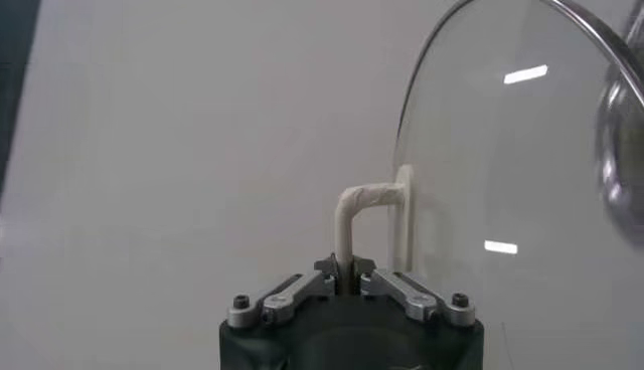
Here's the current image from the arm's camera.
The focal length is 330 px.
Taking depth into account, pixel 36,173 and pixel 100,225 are 194 millimeters apart.
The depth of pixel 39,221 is 654 millimeters.
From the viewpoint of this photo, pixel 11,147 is 686 millimeters away.
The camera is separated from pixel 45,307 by 636 millimeters.
